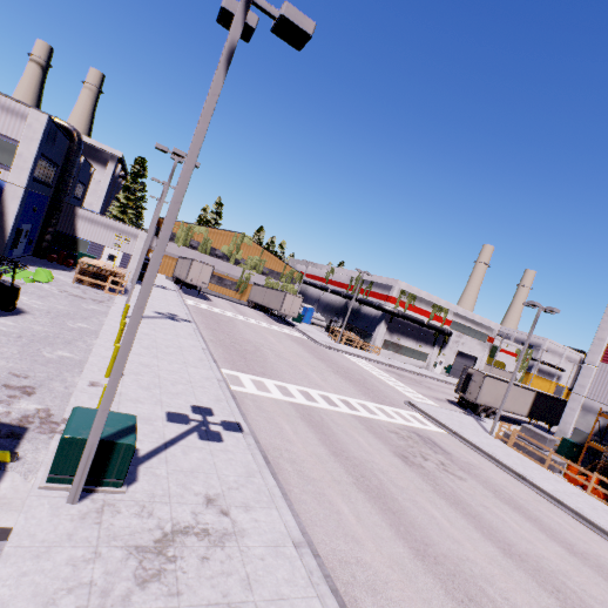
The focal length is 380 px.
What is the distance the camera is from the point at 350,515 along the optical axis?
33.7ft

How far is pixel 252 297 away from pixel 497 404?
128 feet

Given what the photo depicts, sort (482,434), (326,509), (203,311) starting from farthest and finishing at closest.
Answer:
(203,311)
(482,434)
(326,509)

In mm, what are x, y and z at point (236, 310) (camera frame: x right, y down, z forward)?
(-8210, 923, 47033)

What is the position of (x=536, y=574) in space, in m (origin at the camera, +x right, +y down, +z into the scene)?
(6.86, 7.99, 10.38)

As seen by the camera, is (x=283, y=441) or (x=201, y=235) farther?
(x=201, y=235)

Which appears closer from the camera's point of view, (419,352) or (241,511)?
(241,511)

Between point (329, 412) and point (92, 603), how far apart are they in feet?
46.9

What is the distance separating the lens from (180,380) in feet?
50.7

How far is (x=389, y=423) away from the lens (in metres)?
20.9

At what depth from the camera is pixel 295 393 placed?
2020 cm

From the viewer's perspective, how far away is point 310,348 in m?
38.2

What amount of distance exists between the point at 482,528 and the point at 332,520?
6051mm

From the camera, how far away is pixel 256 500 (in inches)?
358

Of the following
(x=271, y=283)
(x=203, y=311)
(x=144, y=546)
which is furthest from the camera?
(x=271, y=283)

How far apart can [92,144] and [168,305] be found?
48.0 m

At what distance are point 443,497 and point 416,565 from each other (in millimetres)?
5136

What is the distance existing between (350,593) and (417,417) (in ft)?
60.8

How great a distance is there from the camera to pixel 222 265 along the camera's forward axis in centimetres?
6020

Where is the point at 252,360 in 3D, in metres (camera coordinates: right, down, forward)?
(-3.21, 3.71, 24.22)

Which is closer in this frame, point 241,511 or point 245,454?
point 241,511

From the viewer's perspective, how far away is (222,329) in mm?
31328

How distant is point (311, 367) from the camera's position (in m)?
28.5
